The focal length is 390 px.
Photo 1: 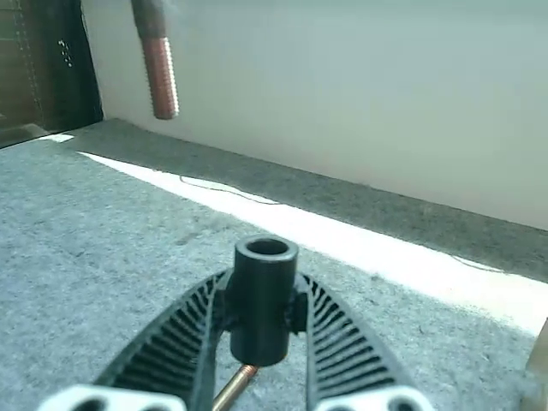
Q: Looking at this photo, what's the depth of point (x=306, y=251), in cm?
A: 37.8 centimetres
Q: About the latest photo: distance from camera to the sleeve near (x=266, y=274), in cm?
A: 10.9 centimetres
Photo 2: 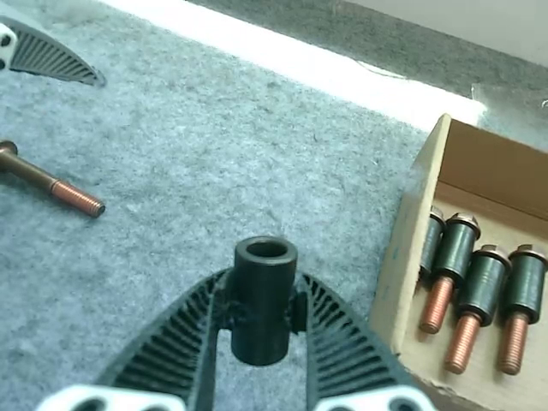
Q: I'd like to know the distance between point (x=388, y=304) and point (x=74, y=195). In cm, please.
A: 17.0 centimetres
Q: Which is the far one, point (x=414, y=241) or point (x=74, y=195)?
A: Point (x=74, y=195)
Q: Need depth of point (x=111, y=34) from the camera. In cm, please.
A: 31.3 centimetres
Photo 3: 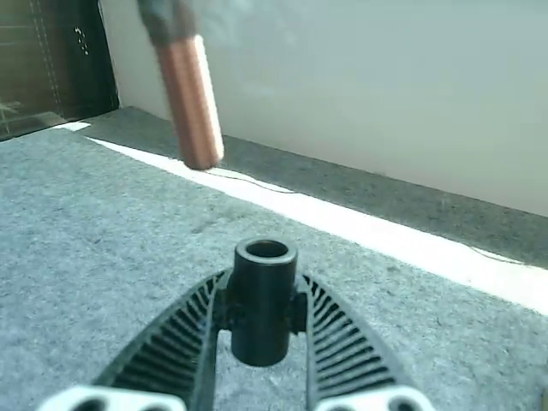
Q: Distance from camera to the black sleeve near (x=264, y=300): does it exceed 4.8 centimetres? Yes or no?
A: Yes
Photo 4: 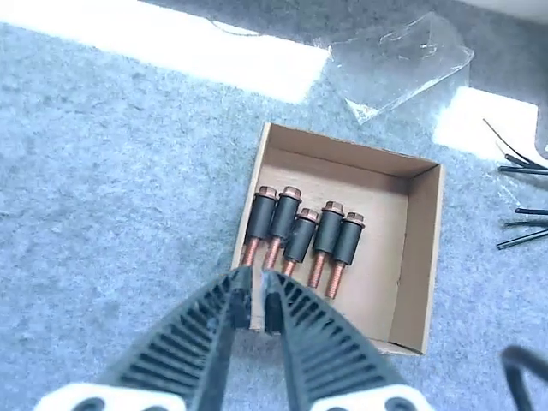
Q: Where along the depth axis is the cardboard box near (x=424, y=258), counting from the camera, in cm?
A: 30.9 centimetres
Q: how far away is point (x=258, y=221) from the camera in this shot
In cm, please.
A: 31.6 centimetres
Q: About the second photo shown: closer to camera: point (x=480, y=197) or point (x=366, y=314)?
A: Point (x=366, y=314)
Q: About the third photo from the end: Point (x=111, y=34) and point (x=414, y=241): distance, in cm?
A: 28.8 centimetres
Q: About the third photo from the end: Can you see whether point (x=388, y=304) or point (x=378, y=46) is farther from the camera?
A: Point (x=378, y=46)
